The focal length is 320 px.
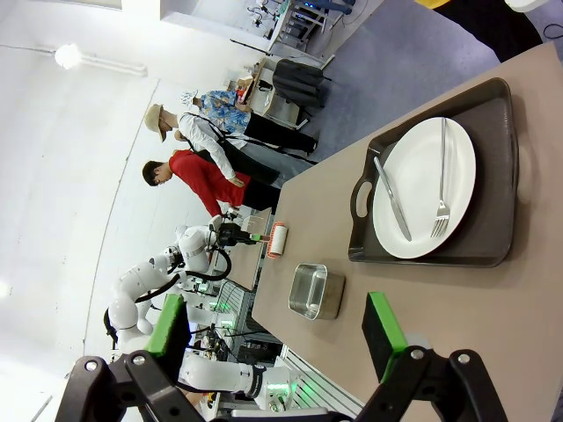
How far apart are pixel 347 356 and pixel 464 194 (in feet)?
1.283

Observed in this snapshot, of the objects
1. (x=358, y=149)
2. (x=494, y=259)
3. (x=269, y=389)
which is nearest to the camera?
(x=494, y=259)

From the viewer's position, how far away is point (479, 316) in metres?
0.357

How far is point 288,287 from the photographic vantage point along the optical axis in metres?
0.999

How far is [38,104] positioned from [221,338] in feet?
13.996

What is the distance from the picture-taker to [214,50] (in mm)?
3861

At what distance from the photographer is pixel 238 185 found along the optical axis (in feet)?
7.060

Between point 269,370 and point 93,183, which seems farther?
point 93,183

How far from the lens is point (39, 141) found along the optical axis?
11.596 feet

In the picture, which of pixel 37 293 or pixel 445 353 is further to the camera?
pixel 37 293

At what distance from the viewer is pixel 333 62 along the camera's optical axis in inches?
157.95

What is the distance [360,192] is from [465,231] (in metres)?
0.359

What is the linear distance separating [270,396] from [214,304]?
6.471 feet

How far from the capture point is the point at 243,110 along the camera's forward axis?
406.6cm

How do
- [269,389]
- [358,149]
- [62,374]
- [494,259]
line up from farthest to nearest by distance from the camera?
[62,374]
[269,389]
[358,149]
[494,259]

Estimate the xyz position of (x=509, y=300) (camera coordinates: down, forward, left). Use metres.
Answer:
(0.105, 0.321, -0.284)

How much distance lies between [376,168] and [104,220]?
4186 millimetres

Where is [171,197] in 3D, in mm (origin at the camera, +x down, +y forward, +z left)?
(-266, 4285, 1556)

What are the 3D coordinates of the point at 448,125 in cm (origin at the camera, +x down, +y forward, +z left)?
(-15.5, 48.1, -28.1)

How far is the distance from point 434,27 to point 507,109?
86.10 inches

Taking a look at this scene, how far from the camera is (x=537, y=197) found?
31.7 centimetres

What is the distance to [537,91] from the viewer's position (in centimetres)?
33.1
